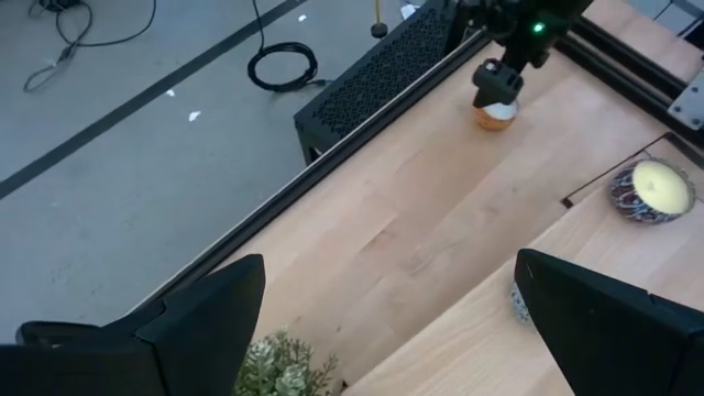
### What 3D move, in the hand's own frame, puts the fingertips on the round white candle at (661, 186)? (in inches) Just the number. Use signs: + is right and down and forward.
[10.8, 1.7, 8.5]

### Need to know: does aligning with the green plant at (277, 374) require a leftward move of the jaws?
yes

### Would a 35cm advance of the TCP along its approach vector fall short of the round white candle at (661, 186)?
no

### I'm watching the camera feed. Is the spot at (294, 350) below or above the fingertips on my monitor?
below

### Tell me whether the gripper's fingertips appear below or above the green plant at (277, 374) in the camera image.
above

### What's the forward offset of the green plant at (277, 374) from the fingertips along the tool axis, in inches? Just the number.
4.7

